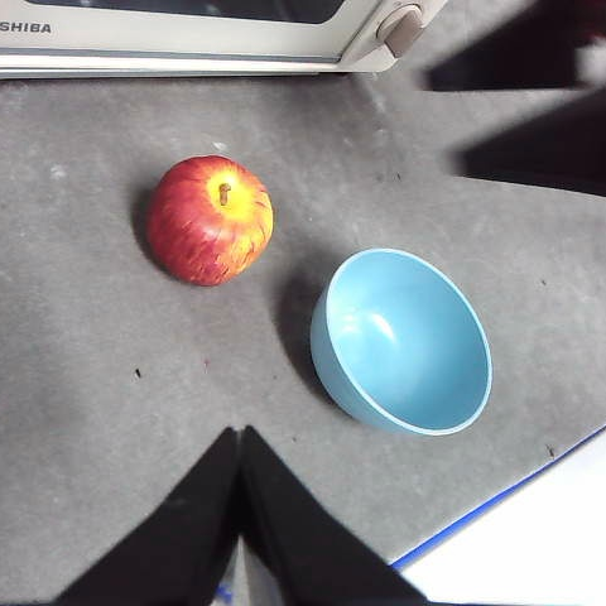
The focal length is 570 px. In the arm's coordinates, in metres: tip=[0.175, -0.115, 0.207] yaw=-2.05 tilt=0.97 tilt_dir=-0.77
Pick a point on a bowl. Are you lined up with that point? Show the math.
Bowl: pixel (398, 340)
Where the gripper would land if lowered straight down: (88, 563)
Gap right in the picture ~ 0.196 m
Gap up in the picture ~ 0.152 m
Picture right, in the arm's axes = (cos(yaw), sin(yaw)) = (cos(-2.05), sin(-2.05)) = (-0.461, -0.887)
Picture up, in the arm's axes = (-sin(yaw), cos(yaw)) = (0.887, -0.461)
Move = gap right * picture right + gap up * picture up = 0.196 * (-0.461, -0.887) + 0.152 * (0.887, -0.461) = (0.044, -0.244) m
Goal = tip + move = (0.175, -0.115) + (0.044, -0.244) = (0.219, -0.359) m
Distance to move = sqrt(0.044**2 + (-0.244)**2) = 0.248 m
Lined up (within 0.02 m)? 0.248 >= 0.02, so no
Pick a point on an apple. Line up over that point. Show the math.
Apple: pixel (210, 217)
Where the gripper would land if lowered straight down: (88, 563)
Gap right in the picture ~ 0.032 m
Gap up in the picture ~ 0.170 m
Picture right, in the arm's axes = (cos(yaw), sin(yaw)) = (cos(-2.05), sin(-2.05)) = (-0.461, -0.887)
Picture up, in the arm's axes = (-sin(yaw), cos(yaw)) = (0.887, -0.461)
Move = gap right * picture right + gap up * picture up = 0.032 * (-0.461, -0.887) + 0.170 * (0.887, -0.461) = (0.136, -0.107) m
Goal = tip + move = (0.175, -0.115) + (0.136, -0.107) = (0.311, -0.222) m
Distance to move = sqrt(0.136**2 + (-0.107)**2) = 0.173 m
Already lined up (within 0.02 m)? 0.173 >= 0.02, so no
